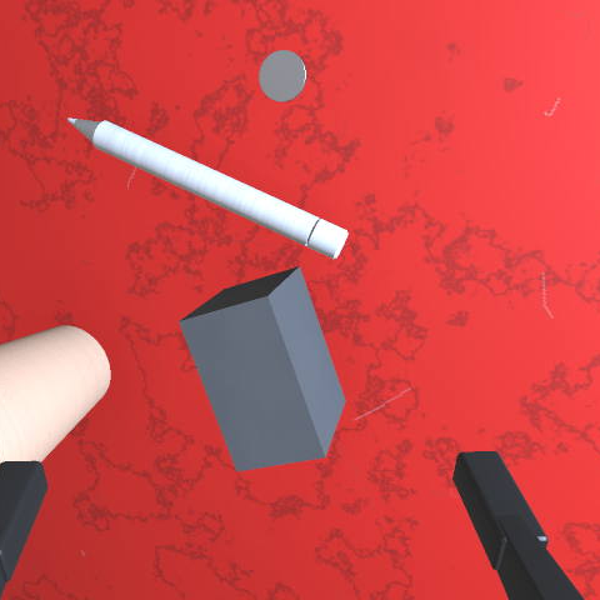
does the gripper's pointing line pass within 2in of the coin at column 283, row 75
no

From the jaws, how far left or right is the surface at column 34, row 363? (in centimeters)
left by 9.7cm

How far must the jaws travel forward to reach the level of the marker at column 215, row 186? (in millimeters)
about 138mm

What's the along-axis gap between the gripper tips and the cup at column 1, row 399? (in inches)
about 3.3in

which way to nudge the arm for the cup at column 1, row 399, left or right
left

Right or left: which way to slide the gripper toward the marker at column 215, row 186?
left

